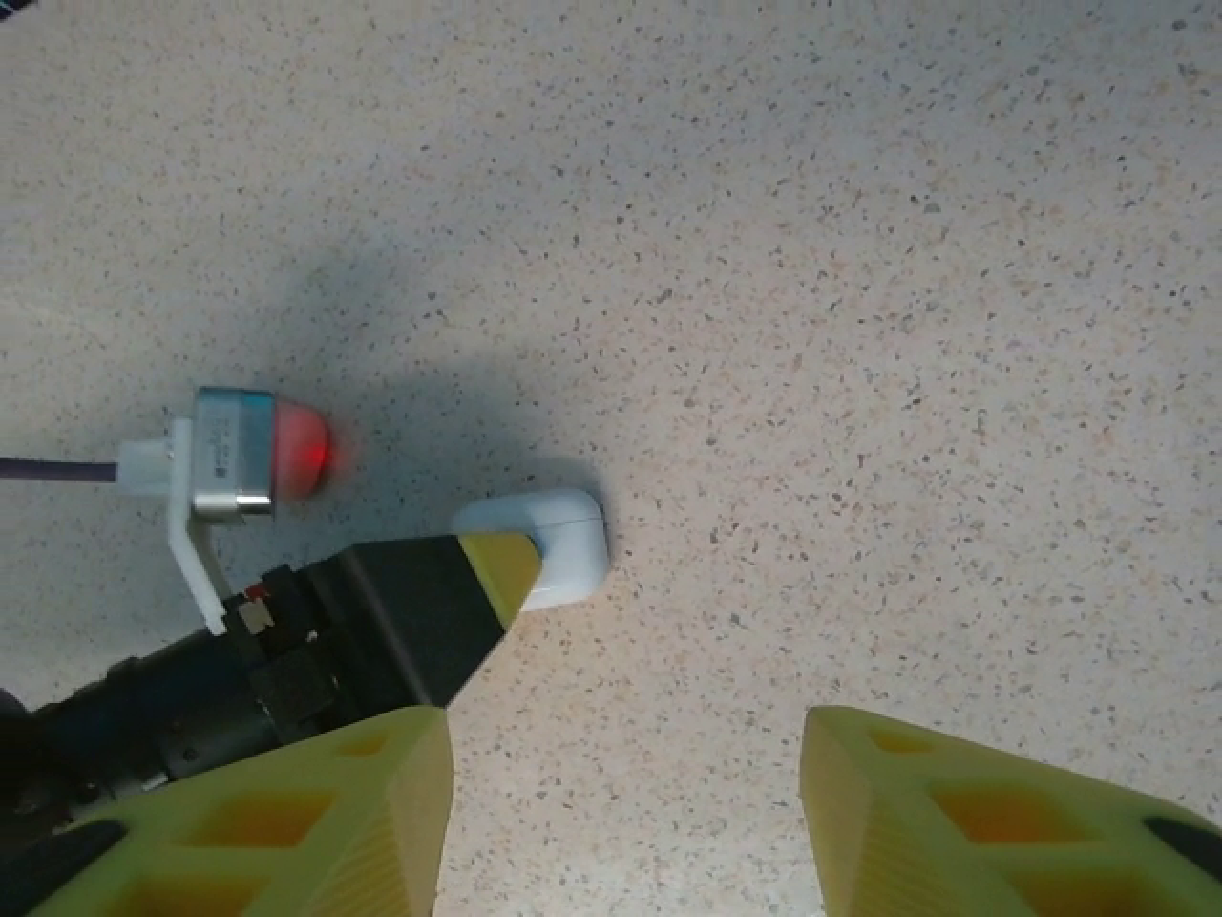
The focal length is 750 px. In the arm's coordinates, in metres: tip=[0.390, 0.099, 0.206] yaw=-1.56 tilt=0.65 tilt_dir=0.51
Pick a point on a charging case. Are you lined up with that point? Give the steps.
Charging case: pixel (558, 535)
Going straight down, the gripper lands at: (801, 607)
Error right in the picture: about -0.090 m
Error up in the picture: about 0.027 m
Picture right, in the arm's axes = (cos(yaw), sin(yaw)) = (cos(-1.56), sin(-1.56)) = (0.011, -1.000)
Picture up, in the arm's axes = (-sin(yaw), cos(yaw)) = (1.000, 0.011)
Move = error right * picture right + error up * picture up = -0.090 * (0.011, -1.000) + 0.027 * (1.000, 0.011) = (0.026, 0.090) m
Target = tip + move = (0.390, 0.099) + (0.026, 0.090) = (0.416, 0.189) m
Distance to move = sqrt(0.026^2 + 0.090^2) = 0.094 m
Lined up (within 0.02 m)? 0.094 >= 0.02, so no
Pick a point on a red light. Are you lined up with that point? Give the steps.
Red light: pixel (252, 455)
Going straight down, the gripper lands at: (801, 607)
Error right in the picture: about -0.156 m
Error up in the picture: about 0.053 m
Picture right, in the arm's axes = (cos(yaw), sin(yaw)) = (cos(-1.56), sin(-1.56)) = (0.011, -1.000)
Picture up, in the arm's axes = (-sin(yaw), cos(yaw)) = (1.000, 0.011)
Move = error right * picture right + error up * picture up = -0.156 * (0.011, -1.000) + 0.053 * (1.000, 0.011) = (0.051, 0.157) m
Target = tip + move = (0.390, 0.099) + (0.051, 0.157) = (0.441, 0.256) m
Distance to move = sqrt(0.051^2 + 0.157^2) = 0.165 m
Lined up (within 0.02 m)? 0.165 >= 0.02, so no
